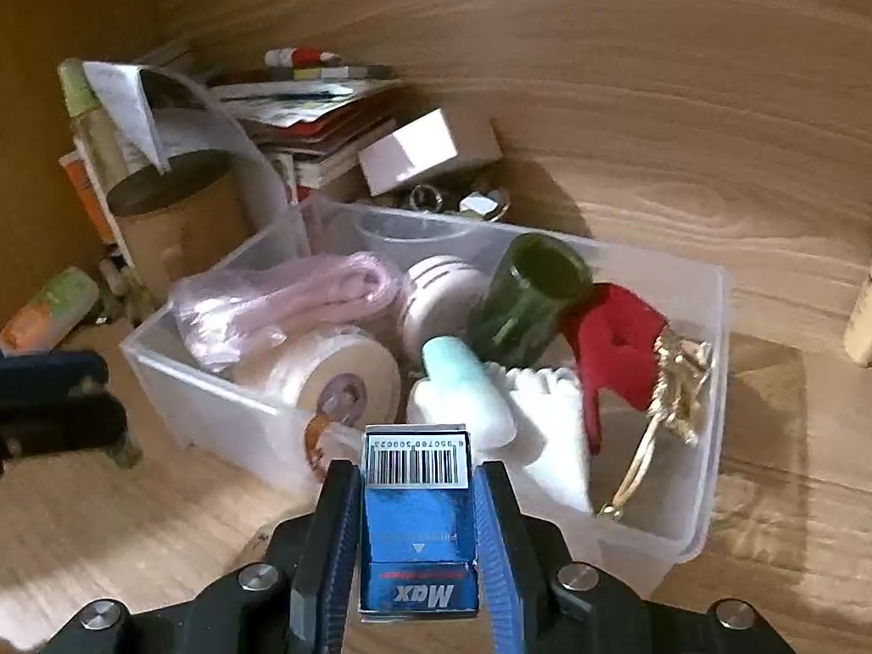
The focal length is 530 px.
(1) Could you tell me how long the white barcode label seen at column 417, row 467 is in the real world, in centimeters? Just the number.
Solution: 2.4
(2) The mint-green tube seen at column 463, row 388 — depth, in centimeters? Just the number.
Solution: 20.7
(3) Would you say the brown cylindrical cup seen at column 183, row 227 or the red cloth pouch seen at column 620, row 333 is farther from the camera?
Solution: brown cylindrical cup
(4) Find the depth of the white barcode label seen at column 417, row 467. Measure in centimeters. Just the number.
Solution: 12.3
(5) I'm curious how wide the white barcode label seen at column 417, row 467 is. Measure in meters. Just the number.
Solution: 0.014
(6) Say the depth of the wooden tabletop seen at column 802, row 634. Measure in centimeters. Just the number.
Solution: 14.8
